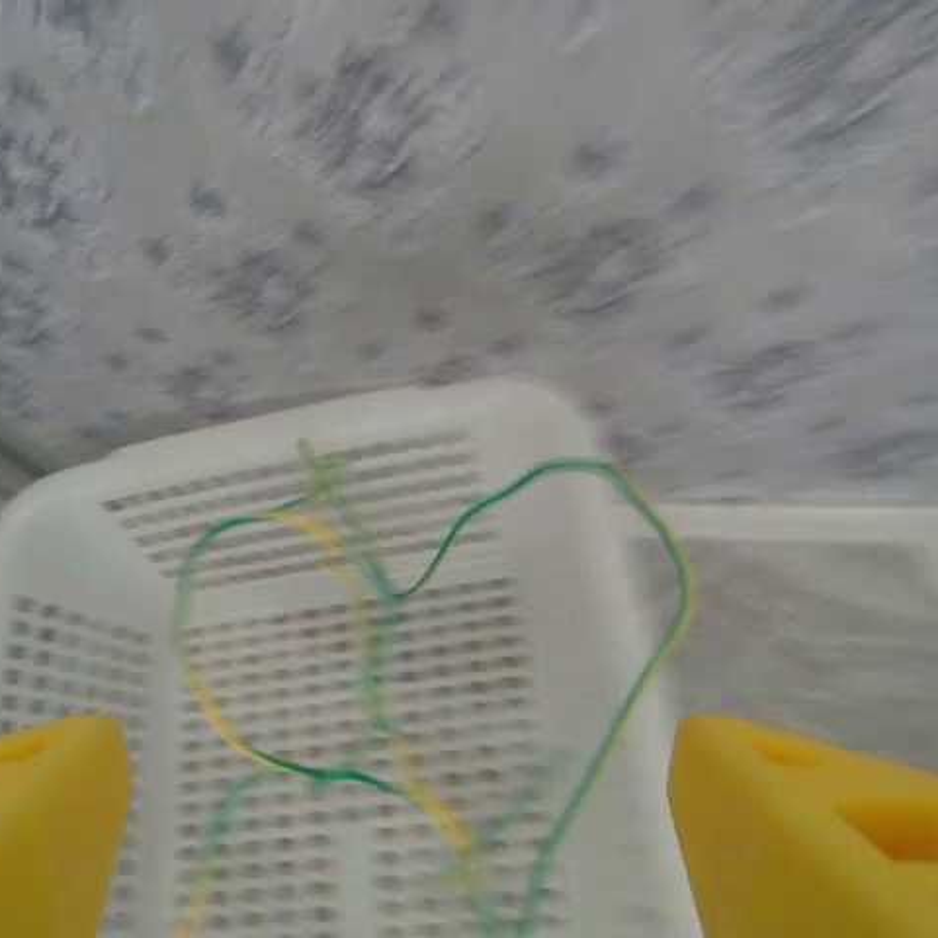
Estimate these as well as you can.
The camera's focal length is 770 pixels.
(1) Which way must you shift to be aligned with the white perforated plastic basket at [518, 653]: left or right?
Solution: Right
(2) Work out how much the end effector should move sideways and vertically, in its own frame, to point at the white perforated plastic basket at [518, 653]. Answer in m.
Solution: 0.057 m right and 0.158 m down
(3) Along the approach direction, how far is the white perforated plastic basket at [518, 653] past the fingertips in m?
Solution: 0.216 m
